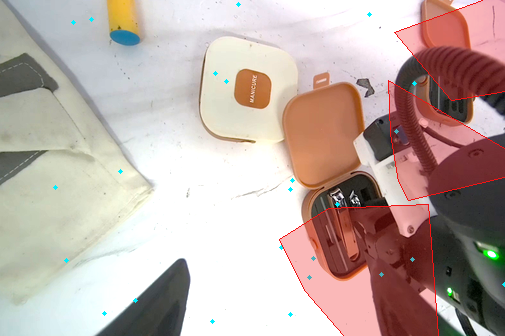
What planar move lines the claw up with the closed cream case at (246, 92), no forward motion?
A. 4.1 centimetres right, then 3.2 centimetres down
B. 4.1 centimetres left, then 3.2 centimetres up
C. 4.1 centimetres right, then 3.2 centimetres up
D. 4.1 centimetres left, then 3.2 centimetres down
B
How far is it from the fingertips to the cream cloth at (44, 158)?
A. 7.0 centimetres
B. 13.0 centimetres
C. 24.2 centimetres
C
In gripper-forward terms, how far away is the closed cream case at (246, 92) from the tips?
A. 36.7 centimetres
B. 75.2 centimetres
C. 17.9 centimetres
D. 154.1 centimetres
C
